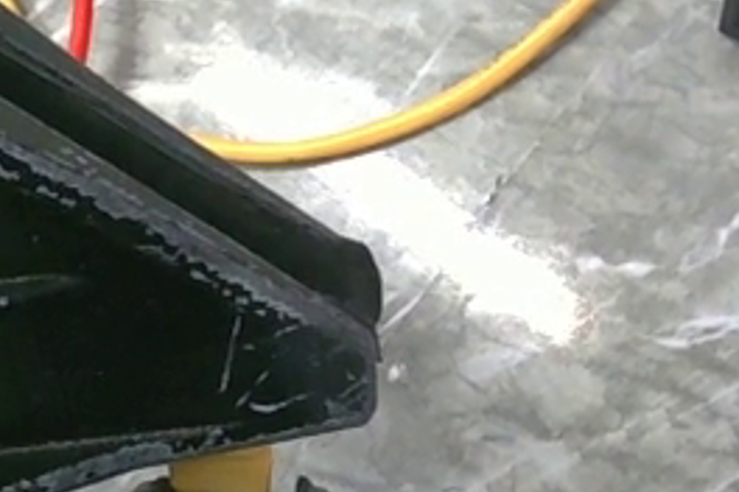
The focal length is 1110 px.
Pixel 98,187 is 7.5 inches above the tabletop.
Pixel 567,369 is 0.0 inches above the tabletop.
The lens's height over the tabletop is 11.2 inches.
